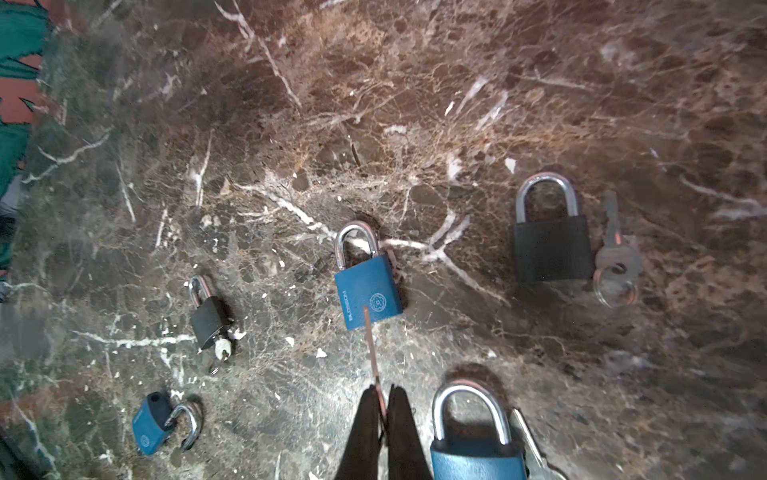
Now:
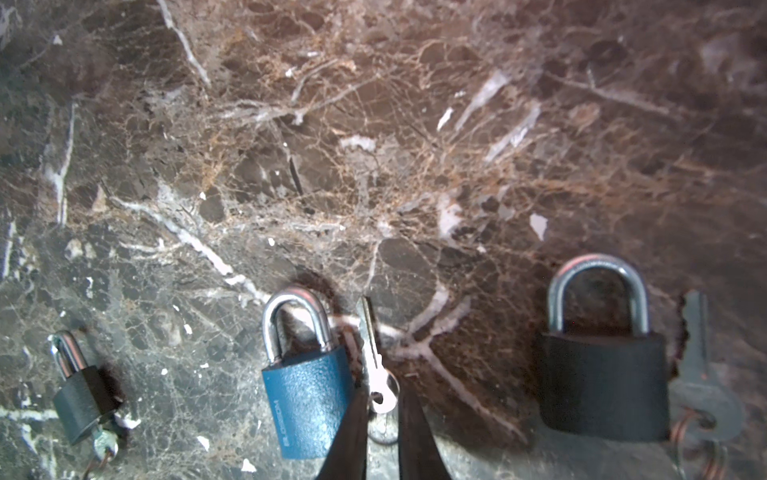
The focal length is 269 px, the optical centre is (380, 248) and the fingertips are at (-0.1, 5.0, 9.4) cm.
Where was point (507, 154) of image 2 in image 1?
[489, 124]
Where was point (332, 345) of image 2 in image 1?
[380, 254]
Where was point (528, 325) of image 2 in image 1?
[507, 228]
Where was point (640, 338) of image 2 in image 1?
[571, 217]
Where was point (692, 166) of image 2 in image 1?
[601, 116]
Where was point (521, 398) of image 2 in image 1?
[505, 277]
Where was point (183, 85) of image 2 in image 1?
[284, 108]
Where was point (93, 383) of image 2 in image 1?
[217, 306]
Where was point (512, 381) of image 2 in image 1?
[498, 266]
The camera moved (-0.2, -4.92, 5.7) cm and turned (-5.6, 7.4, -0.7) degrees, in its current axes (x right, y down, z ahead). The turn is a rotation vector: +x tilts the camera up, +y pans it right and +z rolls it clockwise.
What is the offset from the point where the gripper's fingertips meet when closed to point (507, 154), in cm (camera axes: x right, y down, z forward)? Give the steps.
In image 1: (489, 124)
Lens distortion: small, but non-square pixels can throw off triangulation
Depth by eye ≈ 9.6 cm
Right of the camera = (x - centre x) · depth / focal length = (507 - 380) · 9.6 / 269 = 4.5 cm
Down from the camera = (y - centre y) · depth / focal length = (154 - 248) · 9.6 / 269 = -3.4 cm
Offset = (right, down, depth) - fingertips = (4.5, -3.4, 9.6) - (-0.1, 5.0, 9.4) = (4.6, -8.4, 0.2) cm
If I closed now, would that point be between the fingertips? no
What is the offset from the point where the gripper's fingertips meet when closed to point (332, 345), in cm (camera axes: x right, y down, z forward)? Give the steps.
In image 1: (380, 254)
Lens distortion: small
With the camera's turn undone = (380, 254) rotated by (5.6, -7.4, 0.7) degrees = (345, 227)
Shift in y = 227 - 345 = -118 px
Pixels from centre = 227 - 248 = -21 px
Depth = (focal length · move down - pixels from centre · move ahead) / shift = (269 · (-4.92) - (-21) · 5.7) / (-118) = (-1323.48 - (-119.7)) / (-118) = -1203.78 / (-118) = 10.2 cm
Right of the camera ≈ -1.8 cm
Down from the camera ≈ 3.4 cm
Offset = (right, down, depth) - fingertips = (-1.8, 3.4, 10.2) - (-0.1, 5.0, 9.4) = (-1.7, -1.6, 0.8) cm
If I closed now, would that point be between the fingertips? maybe
